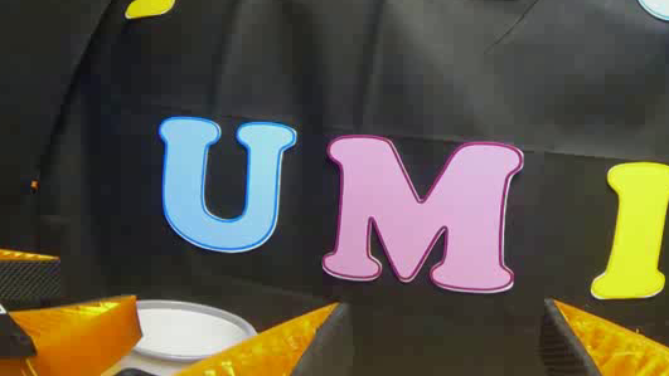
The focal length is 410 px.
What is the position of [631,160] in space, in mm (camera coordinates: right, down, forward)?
(500, -40, 548)

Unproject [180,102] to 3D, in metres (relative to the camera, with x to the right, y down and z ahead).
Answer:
(-0.326, -0.183, 0.776)

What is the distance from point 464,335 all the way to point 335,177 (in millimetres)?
382

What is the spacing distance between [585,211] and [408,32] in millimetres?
480

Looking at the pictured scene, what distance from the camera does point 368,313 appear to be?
68.2cm

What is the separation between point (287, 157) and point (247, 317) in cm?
36.2

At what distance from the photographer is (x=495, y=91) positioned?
61.9cm

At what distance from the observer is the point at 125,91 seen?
81.2 centimetres

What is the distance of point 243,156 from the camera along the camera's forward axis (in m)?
0.74

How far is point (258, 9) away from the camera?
75.9cm

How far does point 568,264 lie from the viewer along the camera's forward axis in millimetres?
580

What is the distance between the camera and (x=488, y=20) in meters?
0.64

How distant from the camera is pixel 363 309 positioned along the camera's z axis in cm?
68.4

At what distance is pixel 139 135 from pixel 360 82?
1.631ft

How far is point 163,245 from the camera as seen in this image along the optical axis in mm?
789

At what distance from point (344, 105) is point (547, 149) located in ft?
1.18

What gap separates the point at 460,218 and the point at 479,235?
0.04 meters

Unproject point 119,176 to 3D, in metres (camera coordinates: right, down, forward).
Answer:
(-0.489, -0.009, 0.813)
